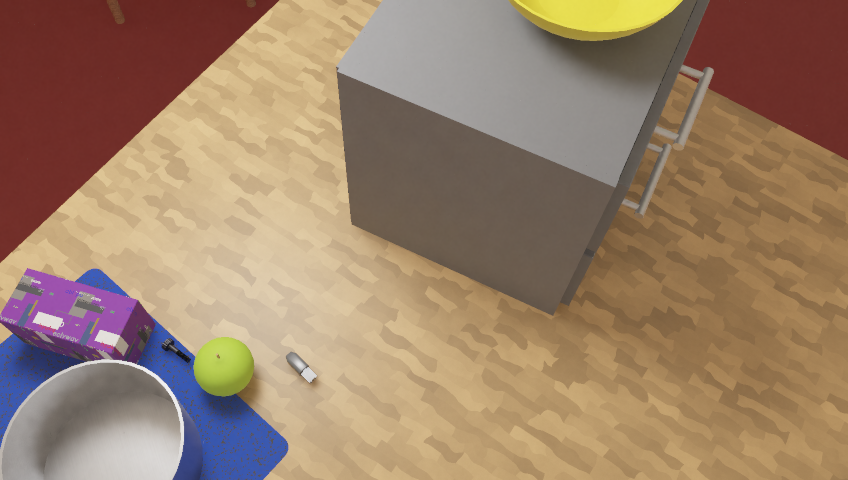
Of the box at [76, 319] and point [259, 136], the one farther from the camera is point [259, 136].
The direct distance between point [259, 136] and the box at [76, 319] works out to 0.333 m.
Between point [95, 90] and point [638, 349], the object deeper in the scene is point [95, 90].
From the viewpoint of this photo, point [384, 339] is 0.897 m away.
